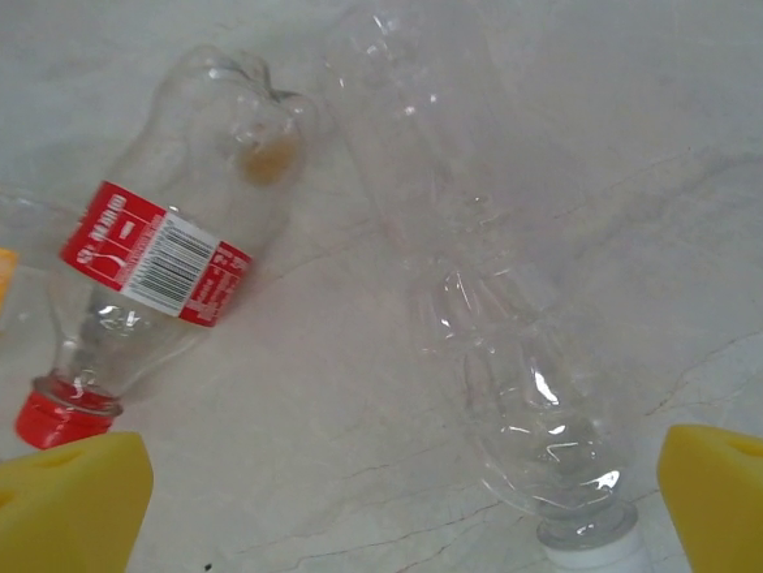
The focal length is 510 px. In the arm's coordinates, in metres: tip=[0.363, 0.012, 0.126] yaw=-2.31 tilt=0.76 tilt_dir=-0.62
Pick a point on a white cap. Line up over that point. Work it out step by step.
White cap: at (626, 554)
Where the gripper would land: (434, 434)
Offset right in the image ≈ 0.059 m
Offset up in the image ≈ -0.035 m
Image right, in the arm's axes = (cos(yaw), sin(yaw)) = (cos(-2.31), sin(-2.31)) = (-0.674, -0.739)
Image up, in the arm's axes = (-sin(yaw), cos(yaw)) = (0.739, -0.674)
Move = offset right × image right + offset up × image up = 0.059 × (-0.674, -0.739) + (-0.035) × (0.739, -0.674) = (-0.066, -0.020) m
New position = tip + move = (0.363, 0.012) + (-0.066, -0.020) = (0.297, -0.008) m
Distance to move = √((-0.066)² + (-0.020)²) = 0.069 m
Already lined up (within 0.02 m)? 0.069 ≥ 0.02, so no
